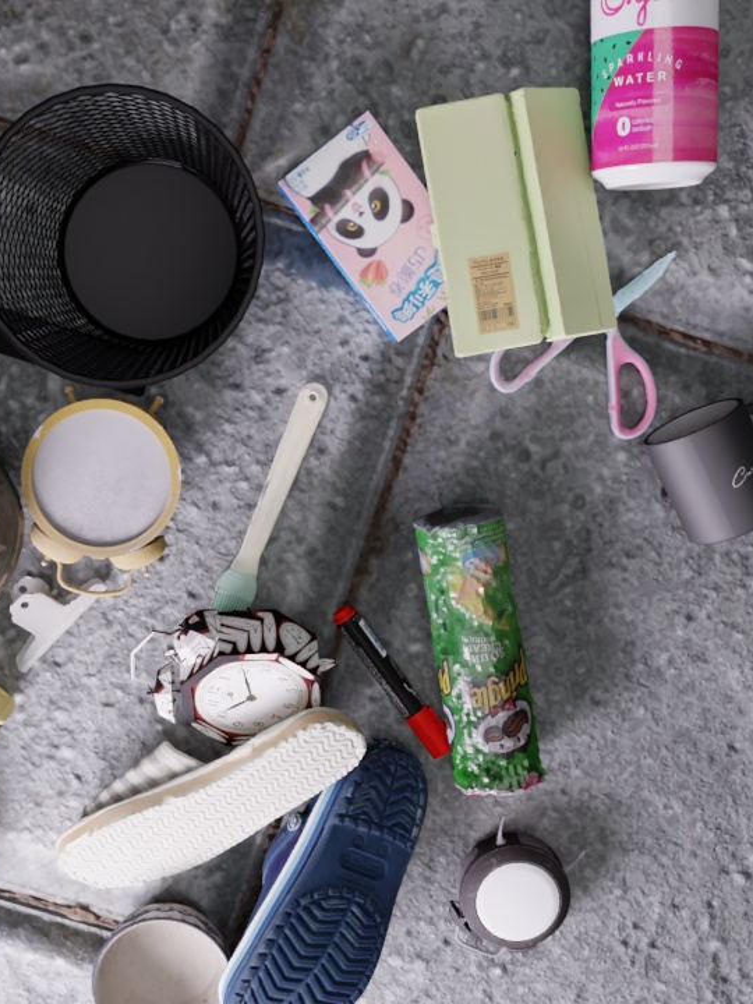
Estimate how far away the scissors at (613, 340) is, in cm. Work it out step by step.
Edge pixels: (487, 365), (674, 257)
True span across the view ≈ 16.7 cm
Span in the image = √((674 - 487)² + (365 - 257)²) = 216 px
Focal length ≈ 1280 px
Distance = focal length × true span / span in the image = 1280 × 16.7 / 216 = 99.0 cm
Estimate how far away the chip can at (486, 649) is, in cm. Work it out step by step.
Edge pixels: (456, 504), (500, 794)
True span across the view ≈ 23.0 cm
Span in the image = √((500 - 456)² + (794 - 504)²) = 293 px
Distance = focal length × true span / span in the image = 1280 × 23.0 / 293 = 100.5 cm
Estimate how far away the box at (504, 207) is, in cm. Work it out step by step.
Edge pixels: (495, 94), (536, 344)
True span across the view ≈ 18.8 cm
Span in the image = √((536 - 495)² + (344 - 94)²) = 253 px
Distance = focal length × true span / span in the image = 1280 × 18.8 / 253 = 95.1 cm
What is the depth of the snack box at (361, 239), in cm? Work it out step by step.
Edge pixels: (322, 146), (443, 307)
True span across the view ≈ 15.4 cm
Span in the image = √((443 - 322)² + (307 - 146)²) = 201 px
Distance = focal length × true span / span in the image = 1280 × 15.4 / 201 = 98.1 cm
